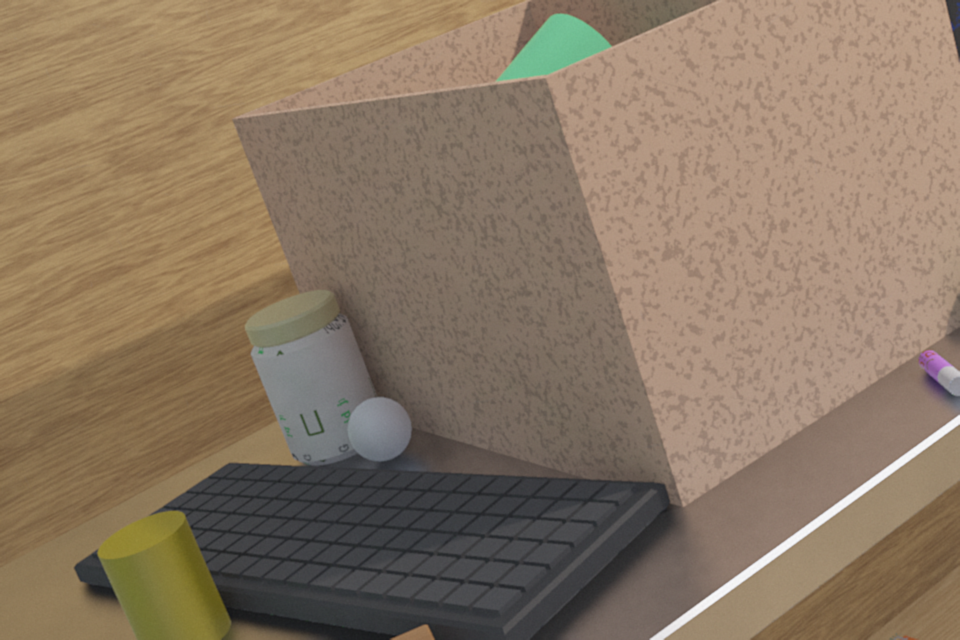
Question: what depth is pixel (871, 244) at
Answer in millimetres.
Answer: Somewhere near 735 millimeters.

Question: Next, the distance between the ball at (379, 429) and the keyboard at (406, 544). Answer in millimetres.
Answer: Around 157 millimeters.

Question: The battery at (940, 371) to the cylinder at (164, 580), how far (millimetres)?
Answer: roughly 404 millimeters

